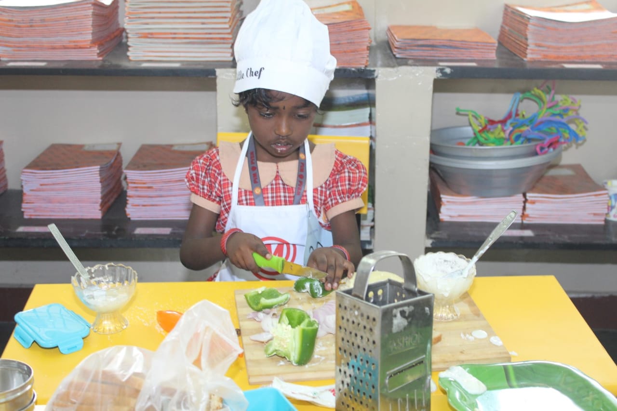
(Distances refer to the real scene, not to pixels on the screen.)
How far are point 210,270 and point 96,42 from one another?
96cm

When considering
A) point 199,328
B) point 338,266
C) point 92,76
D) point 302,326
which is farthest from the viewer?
point 92,76

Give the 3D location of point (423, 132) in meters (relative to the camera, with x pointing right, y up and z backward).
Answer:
(0.37, 0.24, -2.23)

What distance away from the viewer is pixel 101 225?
2430 mm

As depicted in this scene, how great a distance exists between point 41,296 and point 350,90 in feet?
4.72

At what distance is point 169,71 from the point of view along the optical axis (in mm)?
2152

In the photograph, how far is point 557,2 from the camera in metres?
2.47

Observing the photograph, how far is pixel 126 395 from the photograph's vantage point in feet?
2.90

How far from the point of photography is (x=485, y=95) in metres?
2.62

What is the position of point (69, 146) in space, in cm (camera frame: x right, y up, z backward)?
(-94, 23, -269)

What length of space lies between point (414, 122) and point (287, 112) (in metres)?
0.69

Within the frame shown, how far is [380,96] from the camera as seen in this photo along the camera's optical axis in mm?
2191

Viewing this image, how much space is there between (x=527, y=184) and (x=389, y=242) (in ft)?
1.72

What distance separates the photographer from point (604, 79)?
2.13m

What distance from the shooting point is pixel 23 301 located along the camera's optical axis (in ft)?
9.49

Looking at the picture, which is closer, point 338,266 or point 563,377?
point 563,377

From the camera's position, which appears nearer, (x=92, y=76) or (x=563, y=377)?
(x=563, y=377)

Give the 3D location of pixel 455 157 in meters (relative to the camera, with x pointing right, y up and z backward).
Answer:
(0.51, 0.16, -2.35)

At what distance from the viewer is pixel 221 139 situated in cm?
200

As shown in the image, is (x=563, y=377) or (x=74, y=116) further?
(x=74, y=116)

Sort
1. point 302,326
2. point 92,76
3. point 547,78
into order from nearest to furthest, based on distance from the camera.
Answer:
1. point 302,326
2. point 547,78
3. point 92,76

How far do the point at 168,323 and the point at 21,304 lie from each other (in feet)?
6.18

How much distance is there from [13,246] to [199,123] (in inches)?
32.4
